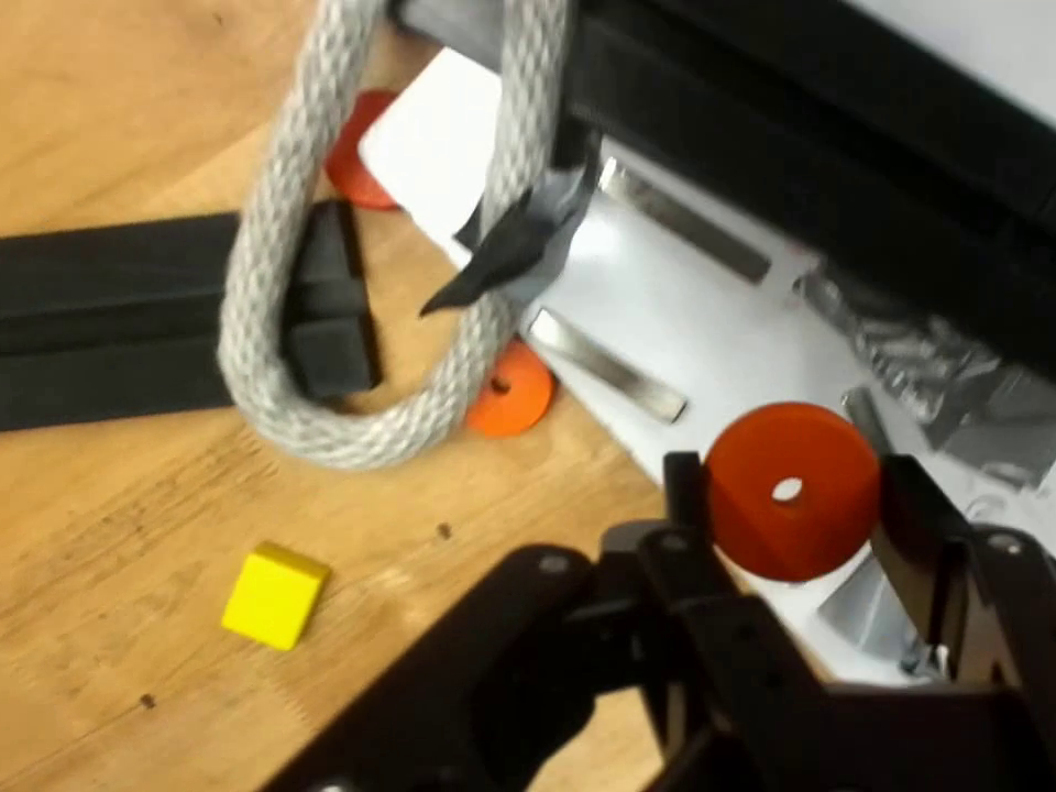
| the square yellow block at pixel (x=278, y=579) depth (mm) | 295 |
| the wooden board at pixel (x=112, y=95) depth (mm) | 261 |
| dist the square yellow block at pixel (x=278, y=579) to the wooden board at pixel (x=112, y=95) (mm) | 172 |
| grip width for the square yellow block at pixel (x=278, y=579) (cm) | 3 |
